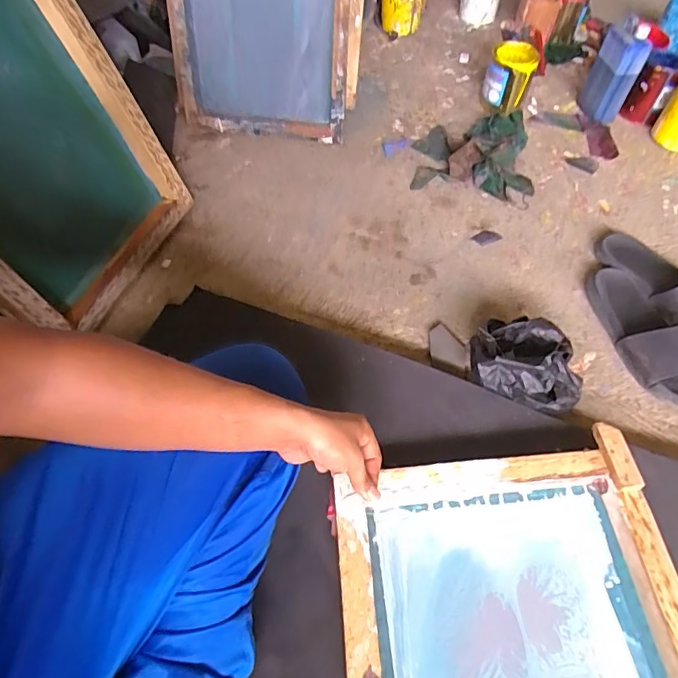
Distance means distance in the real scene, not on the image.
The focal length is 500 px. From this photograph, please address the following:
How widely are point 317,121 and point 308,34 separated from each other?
0.538ft

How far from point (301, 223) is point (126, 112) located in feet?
1.106

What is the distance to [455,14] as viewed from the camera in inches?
54.23

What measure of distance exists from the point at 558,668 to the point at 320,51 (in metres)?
1.073

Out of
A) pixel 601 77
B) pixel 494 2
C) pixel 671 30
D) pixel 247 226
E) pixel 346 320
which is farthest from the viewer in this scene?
pixel 494 2

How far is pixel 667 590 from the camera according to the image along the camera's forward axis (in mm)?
557

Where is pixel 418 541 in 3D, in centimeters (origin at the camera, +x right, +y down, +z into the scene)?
(9.8, 24.6, 62.4)

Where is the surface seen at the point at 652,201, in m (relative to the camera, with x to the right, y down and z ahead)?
(0.654, -0.286, 1.005)

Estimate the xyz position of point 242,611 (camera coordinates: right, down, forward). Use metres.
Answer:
(-0.099, 0.281, 0.541)

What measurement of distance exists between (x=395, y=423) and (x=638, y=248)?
1.881ft

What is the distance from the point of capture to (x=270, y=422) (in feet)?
1.634

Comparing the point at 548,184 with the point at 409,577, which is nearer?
the point at 409,577

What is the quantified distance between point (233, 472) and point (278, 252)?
0.484 m

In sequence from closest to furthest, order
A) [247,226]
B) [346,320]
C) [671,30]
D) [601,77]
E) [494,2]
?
[346,320] → [247,226] → [601,77] → [671,30] → [494,2]

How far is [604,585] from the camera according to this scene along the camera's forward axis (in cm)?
59.5

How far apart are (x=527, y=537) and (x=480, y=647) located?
13.4cm

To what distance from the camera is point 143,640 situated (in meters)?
0.496

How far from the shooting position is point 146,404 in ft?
1.452

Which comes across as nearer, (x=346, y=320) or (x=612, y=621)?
(x=612, y=621)

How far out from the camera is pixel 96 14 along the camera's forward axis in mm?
1039

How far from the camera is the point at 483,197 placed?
1004 mm

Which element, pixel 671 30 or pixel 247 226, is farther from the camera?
pixel 671 30

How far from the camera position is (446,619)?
0.579 meters
